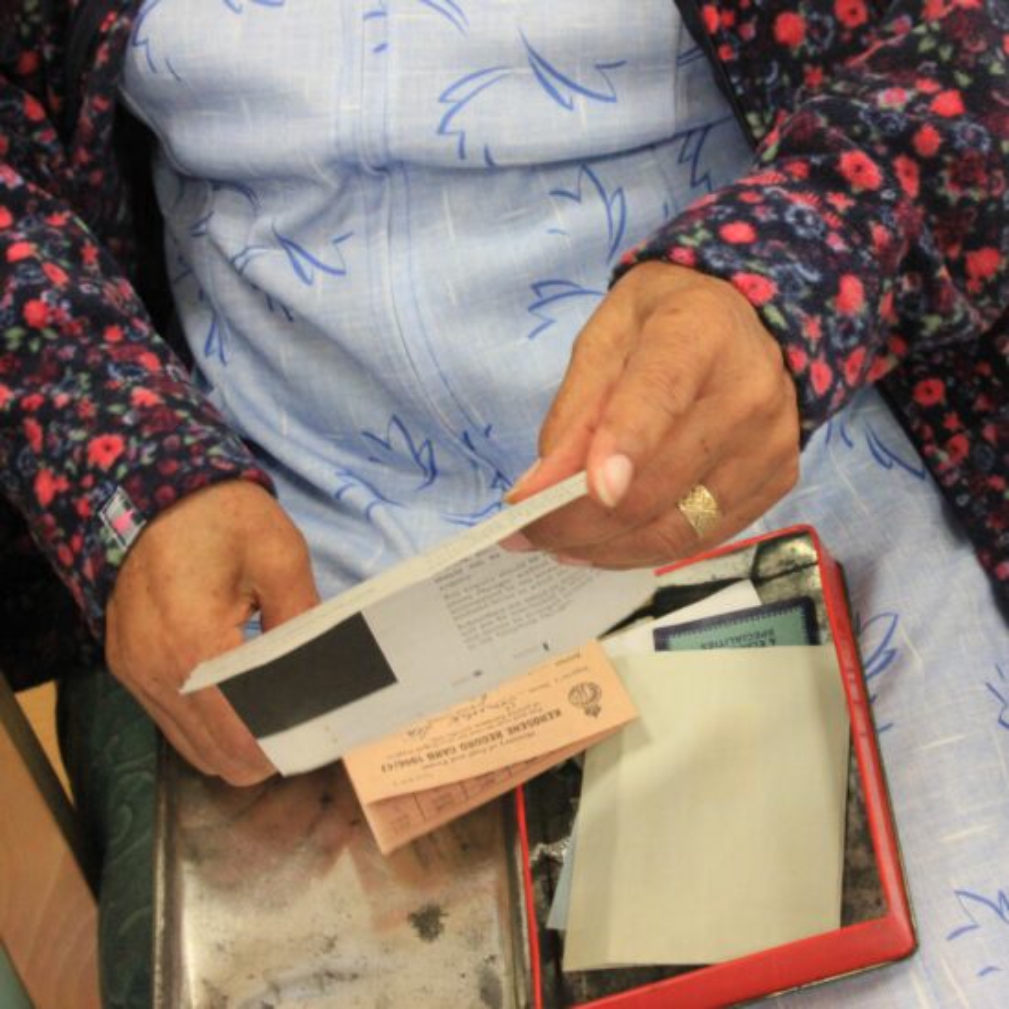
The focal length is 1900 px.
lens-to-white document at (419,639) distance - 598 mm.
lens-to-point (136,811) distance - 795 mm.
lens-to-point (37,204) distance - 785 mm.
